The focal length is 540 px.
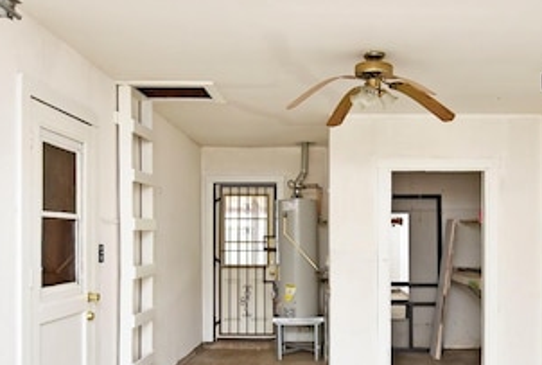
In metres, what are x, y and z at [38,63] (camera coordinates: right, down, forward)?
(-1.12, -0.56, 2.90)

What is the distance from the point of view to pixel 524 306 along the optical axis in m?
4.31

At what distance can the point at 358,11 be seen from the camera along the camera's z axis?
2561 mm

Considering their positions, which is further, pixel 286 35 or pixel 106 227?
pixel 106 227

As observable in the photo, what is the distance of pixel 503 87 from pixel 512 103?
0.51 metres

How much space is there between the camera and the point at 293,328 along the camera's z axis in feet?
19.4

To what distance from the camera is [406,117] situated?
4.54 meters

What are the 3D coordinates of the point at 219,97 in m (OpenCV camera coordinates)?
(-0.36, -0.60, 4.22)

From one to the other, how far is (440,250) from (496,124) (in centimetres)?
204

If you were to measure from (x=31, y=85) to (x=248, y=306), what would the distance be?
440 centimetres

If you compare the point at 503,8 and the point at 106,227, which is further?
the point at 106,227

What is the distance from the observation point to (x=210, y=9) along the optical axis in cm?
260

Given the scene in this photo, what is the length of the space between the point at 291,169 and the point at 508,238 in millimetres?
2876

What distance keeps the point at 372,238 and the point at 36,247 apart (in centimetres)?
269

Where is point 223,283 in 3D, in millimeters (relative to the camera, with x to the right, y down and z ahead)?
(-564, 1261, 6672)

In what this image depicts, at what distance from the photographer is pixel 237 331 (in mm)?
6605

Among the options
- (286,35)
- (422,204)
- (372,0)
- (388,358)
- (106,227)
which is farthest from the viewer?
(422,204)

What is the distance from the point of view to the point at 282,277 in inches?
227

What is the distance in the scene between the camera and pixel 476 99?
403 cm

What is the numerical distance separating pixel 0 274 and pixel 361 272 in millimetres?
2851

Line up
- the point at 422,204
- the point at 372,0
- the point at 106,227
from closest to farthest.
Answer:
the point at 372,0 → the point at 106,227 → the point at 422,204

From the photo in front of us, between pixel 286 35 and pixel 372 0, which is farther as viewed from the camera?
pixel 286 35

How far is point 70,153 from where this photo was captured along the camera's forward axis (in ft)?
10.5
